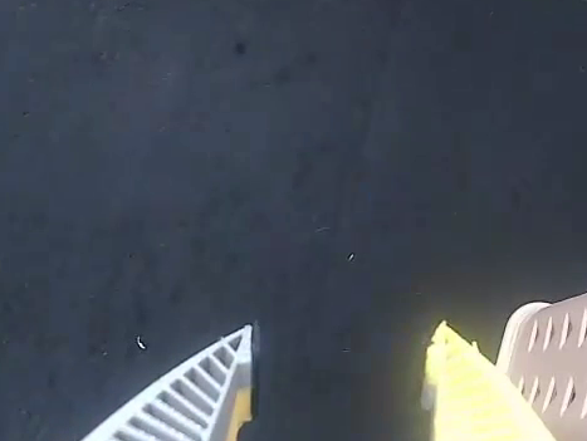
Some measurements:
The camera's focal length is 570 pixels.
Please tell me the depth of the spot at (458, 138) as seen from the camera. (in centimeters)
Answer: 29.9 centimeters
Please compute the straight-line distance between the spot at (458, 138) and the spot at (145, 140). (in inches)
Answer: 6.4 inches
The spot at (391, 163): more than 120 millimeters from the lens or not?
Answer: yes
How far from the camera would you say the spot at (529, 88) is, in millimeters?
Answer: 303 millimeters
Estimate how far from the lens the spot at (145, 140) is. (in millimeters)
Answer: 304 millimeters
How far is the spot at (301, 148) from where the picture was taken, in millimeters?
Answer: 300 millimeters
